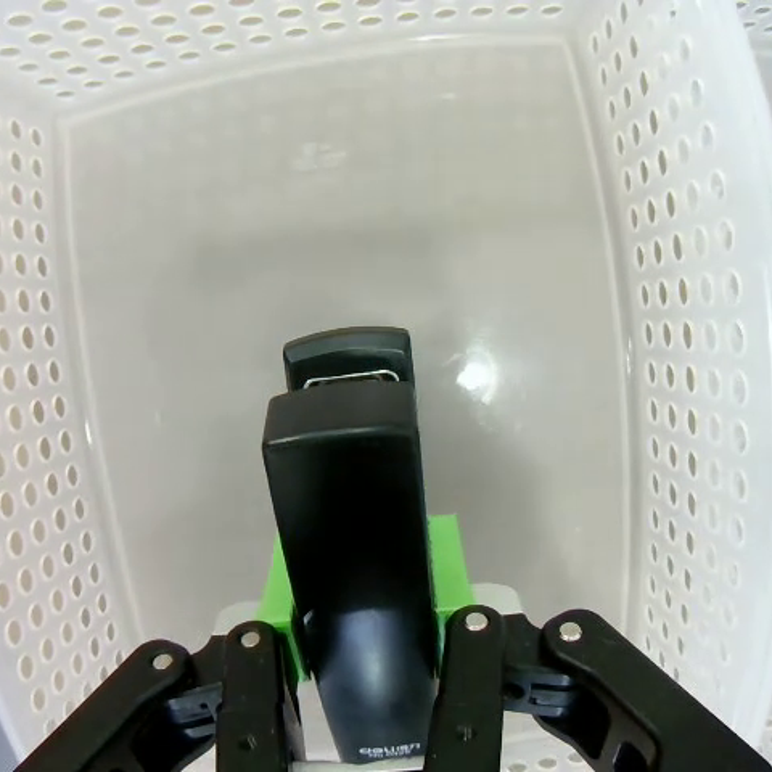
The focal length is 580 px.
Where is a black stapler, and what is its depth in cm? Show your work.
Location: (348, 547)
Edge pixels: (284, 552), (428, 538)
Span in pixels = √((428 − 284)² + (552 − 538)²) = 145 px
Real span ≈ 2.6 cm
Depth = focal length × real span / span in pixels = 580 × 2.6 / 145 = 10.4 cm
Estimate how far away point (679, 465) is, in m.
0.150
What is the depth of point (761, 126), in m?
0.094
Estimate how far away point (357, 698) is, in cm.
11.3
